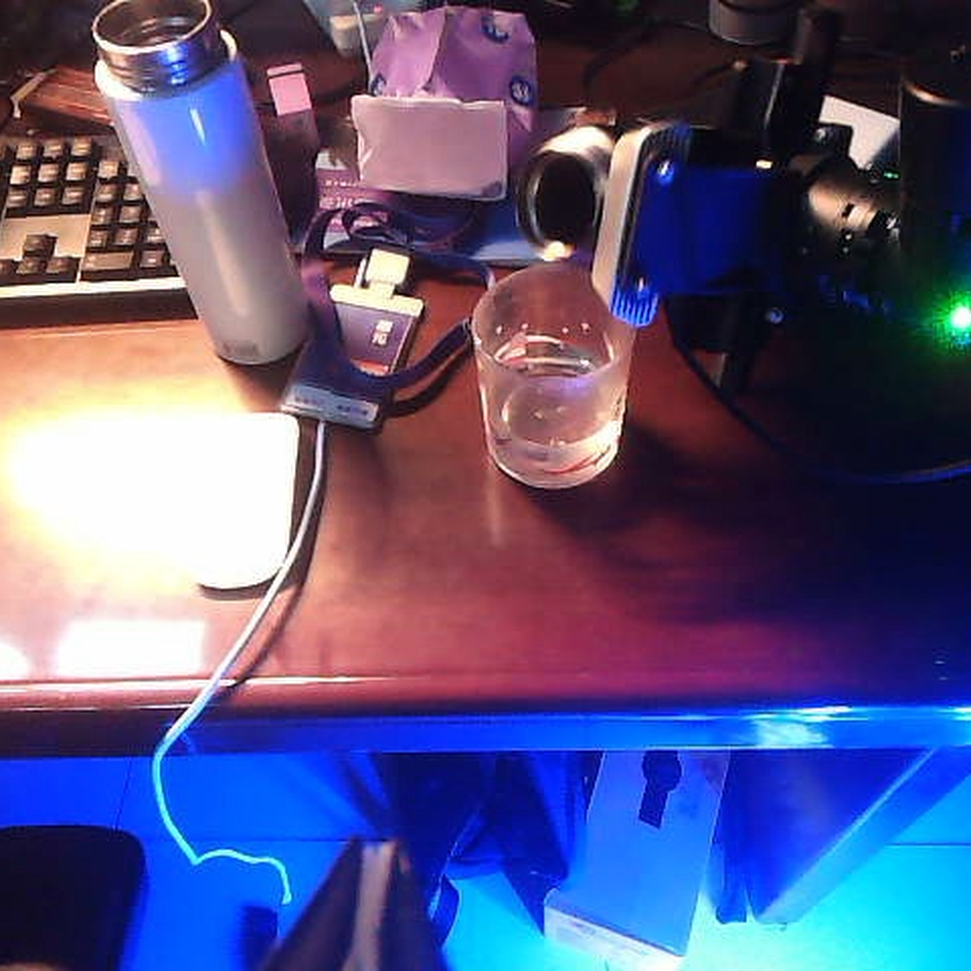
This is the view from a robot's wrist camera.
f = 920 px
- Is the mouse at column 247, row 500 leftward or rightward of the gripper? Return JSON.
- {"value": "left"}
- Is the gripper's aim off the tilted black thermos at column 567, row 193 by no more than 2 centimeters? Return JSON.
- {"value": false}
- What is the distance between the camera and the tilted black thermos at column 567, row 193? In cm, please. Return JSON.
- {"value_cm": 39.5}
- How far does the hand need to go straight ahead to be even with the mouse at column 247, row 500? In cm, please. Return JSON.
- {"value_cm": 36.2}
